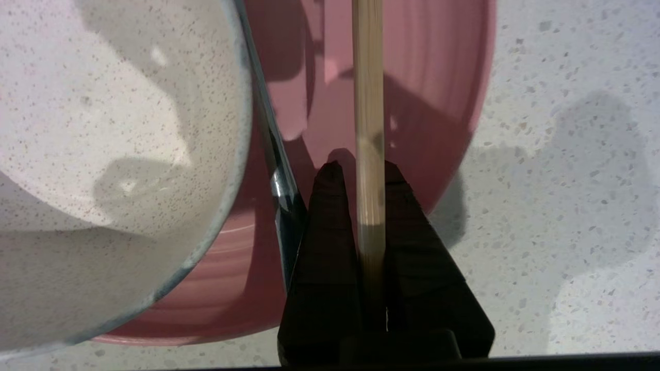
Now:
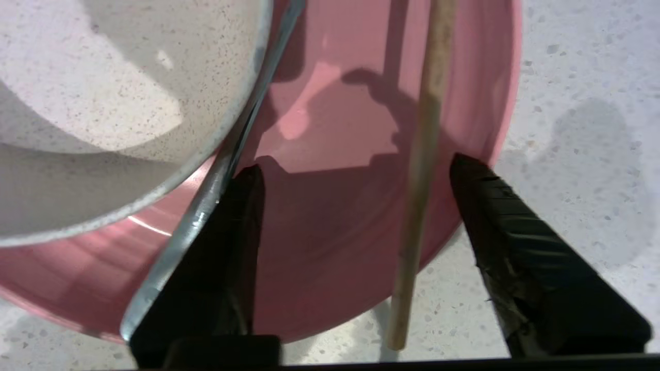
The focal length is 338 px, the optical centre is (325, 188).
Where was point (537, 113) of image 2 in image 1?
[530, 94]
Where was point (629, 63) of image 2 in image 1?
[625, 40]
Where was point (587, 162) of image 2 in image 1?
[583, 144]
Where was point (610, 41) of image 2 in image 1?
[605, 17]
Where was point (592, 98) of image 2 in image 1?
[587, 77]
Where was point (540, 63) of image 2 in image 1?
[532, 40]
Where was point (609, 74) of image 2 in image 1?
[604, 52]
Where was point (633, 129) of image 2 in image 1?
[631, 109]
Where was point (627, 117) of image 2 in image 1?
[624, 96]
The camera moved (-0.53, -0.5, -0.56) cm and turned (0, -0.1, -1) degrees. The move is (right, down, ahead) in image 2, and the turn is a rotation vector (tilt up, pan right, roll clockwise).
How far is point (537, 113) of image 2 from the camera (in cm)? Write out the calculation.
In image 1: (530, 94)
Lens distortion: small
Corrected for the turn = (530, 94) rotated by (0, 0.1, 1) degrees = (532, 98)
Disparity in y = 98 - 113 = -15 px
Pixels from centre = 98 - 188 = -90 px
Depth = (focal length * move down - pixels from centre * move ahead) / disparity = (338 * (-0.5) - (-90) * (-0.56)) / (-15) = (-169 - 50.4) / (-15) = -219.4 / (-15) = 14.6 cm
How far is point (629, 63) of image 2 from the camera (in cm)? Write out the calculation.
In image 1: (625, 40)
Lens distortion: too large to triangulate
Depth: about 13.7 cm
